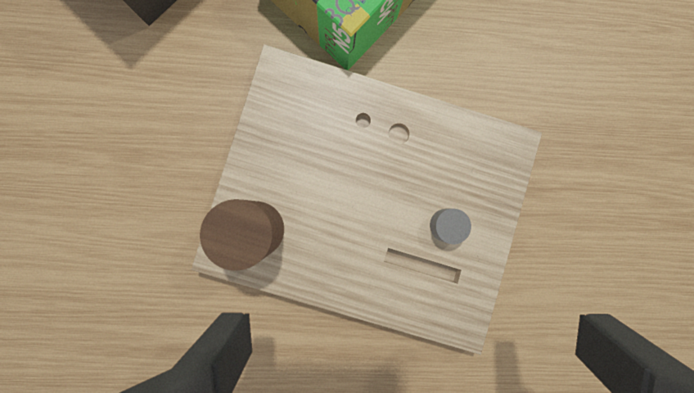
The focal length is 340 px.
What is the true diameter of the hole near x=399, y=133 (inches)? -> 0.4 in
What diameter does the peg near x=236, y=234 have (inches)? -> 1.1 in
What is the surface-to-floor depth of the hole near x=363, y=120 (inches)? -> 0.2 in
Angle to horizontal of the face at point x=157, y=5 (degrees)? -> 90°
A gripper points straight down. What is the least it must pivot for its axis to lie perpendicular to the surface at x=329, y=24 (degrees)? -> 90°
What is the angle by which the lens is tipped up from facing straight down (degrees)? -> 3°
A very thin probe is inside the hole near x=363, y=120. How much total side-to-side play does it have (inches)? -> 0.3 in
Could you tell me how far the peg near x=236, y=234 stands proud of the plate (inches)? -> 1.3 in
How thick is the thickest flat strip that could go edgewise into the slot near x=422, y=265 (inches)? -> 0.3 in
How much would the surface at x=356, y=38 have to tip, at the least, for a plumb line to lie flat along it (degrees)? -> 0°
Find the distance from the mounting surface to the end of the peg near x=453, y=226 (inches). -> 0.4 in
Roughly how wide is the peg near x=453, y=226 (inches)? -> 0.7 in
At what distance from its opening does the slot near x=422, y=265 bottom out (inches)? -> 0.2 in
